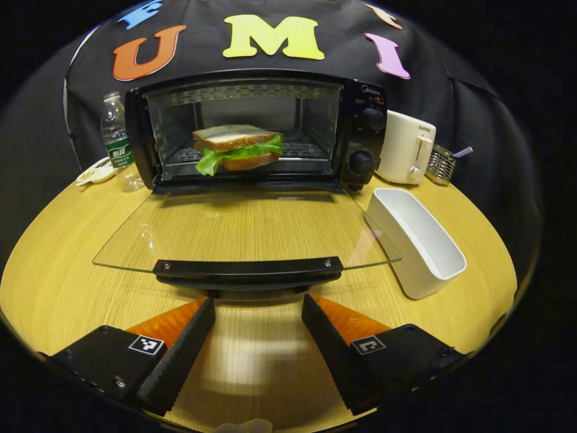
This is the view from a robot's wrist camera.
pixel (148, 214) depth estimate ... 21.6 centimeters
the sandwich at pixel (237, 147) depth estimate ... 20.5 centimeters
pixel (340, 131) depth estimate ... 21.3 centimeters
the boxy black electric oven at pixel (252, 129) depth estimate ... 23.4 centimeters
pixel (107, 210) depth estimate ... 21.3 centimeters
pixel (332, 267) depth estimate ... 12.4 centimeters
